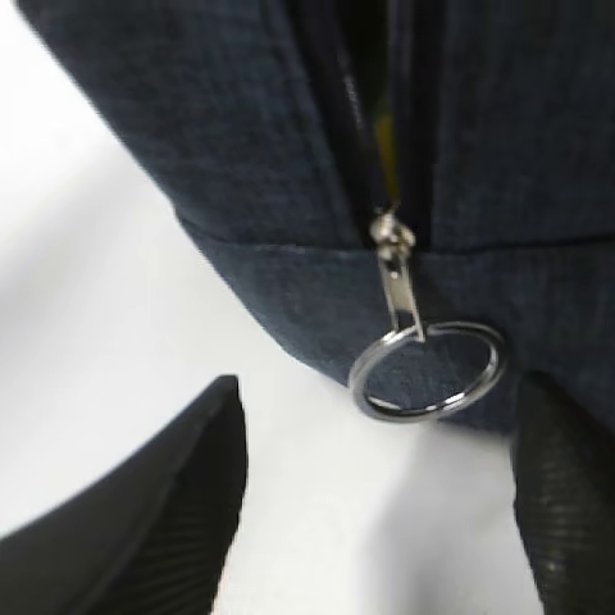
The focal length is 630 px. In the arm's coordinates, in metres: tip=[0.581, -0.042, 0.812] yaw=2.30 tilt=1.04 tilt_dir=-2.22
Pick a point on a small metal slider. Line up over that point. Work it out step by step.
Small metal slider: at (387, 236)
Spot straight below the gripper: (438, 491)
Offset right in the picture ≈ 0.013 m, ignoring height (the point only appears left of the landing spot because of the viewpoint)
Offset up in the picture ≈ 0.015 m
Picture right, in the arm's axes = (cos(yaw), sin(yaw)) = (cos(2.30), sin(2.30)) = (-0.666, 0.746)
Picture up, in the arm's axes = (-sin(yaw), cos(yaw)) = (-0.746, -0.666)
Move = offset right * picture right + offset up * picture up = 0.013 * (-0.666, 0.746) + 0.015 * (-0.746, -0.666) = (-0.020, 0.000) m
New position = tip + move = (0.581, -0.042) + (-0.020, 0.000) = (0.561, -0.042) m
Length of the move = sqrt((-0.020)^2 + 0.000^2) = 0.02000 m
Already lined up (within 0.02 m)? 0.02000 >= 0.02, so no
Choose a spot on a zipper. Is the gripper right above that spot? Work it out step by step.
Zipper: at (359, 115)
Spot straight below the gripper: (438, 491)
Offset right in the picture ≈ 0.016 m, ignoring height (the point only appears left of the landing spot because of the viewpoint)
Offset up in the picture ≈ 0.019 m
Picture right, in the arm's axes = (cos(yaw), sin(yaw)) = (cos(2.30), sin(2.30)) = (-0.666, 0.746)
Picture up, in the arm's axes = (-sin(yaw), cos(yaw)) = (-0.746, -0.666)
Move = offset right * picture right + offset up * picture up = 0.016 * (-0.666, 0.746) + 0.019 * (-0.746, -0.666) = (-0.025, -0.001) m
New position = tip + move = (0.581, -0.042) + (-0.025, -0.001) = (0.556, -0.043) m
Length of the move = sqrt((-0.025)^2 + (-0.001)^2) = 0.025 m
Lined up (within 0.02 m)? 0.025 >= 0.02, so no
